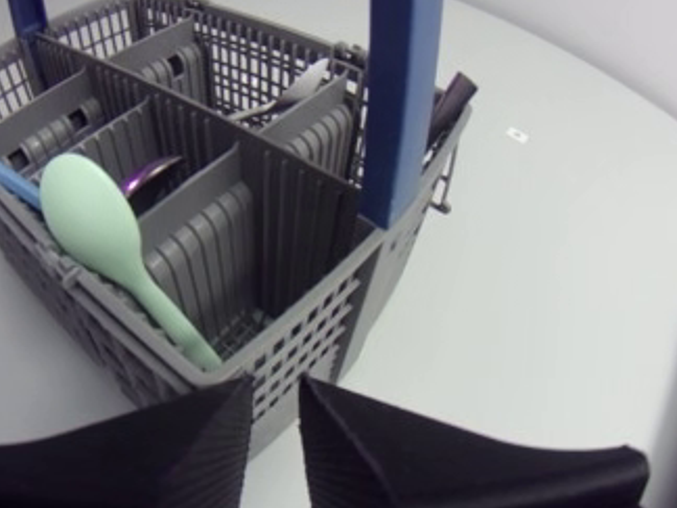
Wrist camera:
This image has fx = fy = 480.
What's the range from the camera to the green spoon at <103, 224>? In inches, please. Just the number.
4.5

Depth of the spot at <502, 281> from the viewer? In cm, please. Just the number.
28.1

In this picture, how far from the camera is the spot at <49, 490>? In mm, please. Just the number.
41

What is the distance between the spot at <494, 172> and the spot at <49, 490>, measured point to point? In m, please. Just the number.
0.352

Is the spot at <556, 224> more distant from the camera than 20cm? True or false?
true

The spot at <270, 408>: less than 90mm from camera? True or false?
false

